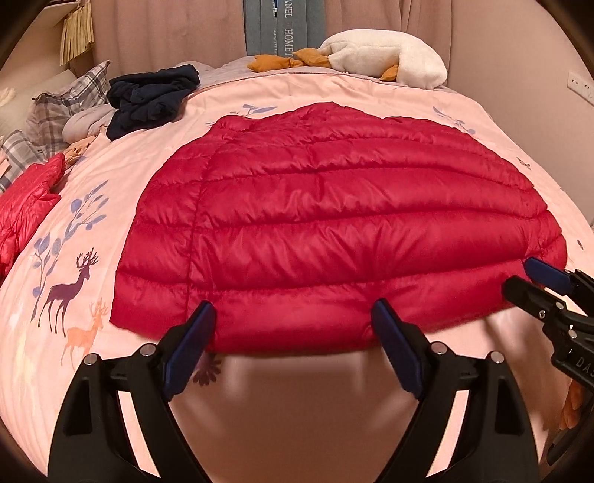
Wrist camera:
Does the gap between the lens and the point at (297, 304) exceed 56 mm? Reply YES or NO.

YES

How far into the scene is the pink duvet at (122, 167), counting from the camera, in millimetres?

341 mm

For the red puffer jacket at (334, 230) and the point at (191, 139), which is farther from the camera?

The point at (191, 139)

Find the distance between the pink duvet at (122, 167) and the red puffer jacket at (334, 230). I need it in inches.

17.6 in

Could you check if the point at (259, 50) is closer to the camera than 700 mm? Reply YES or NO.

NO

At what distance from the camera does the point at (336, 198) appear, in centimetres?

12.3 cm

